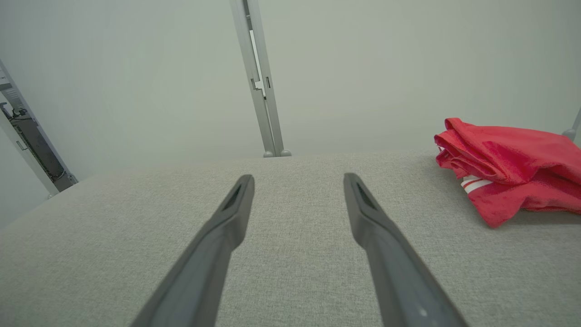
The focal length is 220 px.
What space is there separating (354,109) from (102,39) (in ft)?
2.910

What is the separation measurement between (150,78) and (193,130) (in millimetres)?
225

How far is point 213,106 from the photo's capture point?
80.3 centimetres

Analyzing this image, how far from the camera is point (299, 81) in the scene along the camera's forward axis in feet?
2.368

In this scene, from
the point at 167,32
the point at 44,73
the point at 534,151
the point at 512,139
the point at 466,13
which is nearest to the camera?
the point at 534,151

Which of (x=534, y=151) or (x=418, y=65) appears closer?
(x=534, y=151)

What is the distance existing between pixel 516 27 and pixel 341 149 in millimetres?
591

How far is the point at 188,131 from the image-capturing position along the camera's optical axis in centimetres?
86.1

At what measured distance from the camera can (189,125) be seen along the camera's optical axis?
84.7 centimetres

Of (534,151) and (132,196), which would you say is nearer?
(534,151)

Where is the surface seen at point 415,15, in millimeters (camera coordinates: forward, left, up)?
(599, -345, 405)

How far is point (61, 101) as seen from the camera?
862 millimetres

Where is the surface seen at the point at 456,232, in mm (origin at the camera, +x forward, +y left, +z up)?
(244, -185, -77)

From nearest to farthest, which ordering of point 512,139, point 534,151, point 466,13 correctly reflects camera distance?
1. point 534,151
2. point 512,139
3. point 466,13

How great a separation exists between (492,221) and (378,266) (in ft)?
0.834

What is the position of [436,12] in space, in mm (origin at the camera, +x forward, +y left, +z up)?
(589, -400, 407)

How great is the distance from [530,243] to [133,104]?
1.085 m

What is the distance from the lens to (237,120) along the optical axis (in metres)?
0.817

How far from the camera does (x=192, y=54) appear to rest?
72.8 cm

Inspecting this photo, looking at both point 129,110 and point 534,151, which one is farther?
point 129,110

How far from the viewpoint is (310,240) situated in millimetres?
263

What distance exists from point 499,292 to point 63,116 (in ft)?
4.452

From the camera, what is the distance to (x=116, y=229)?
338 mm
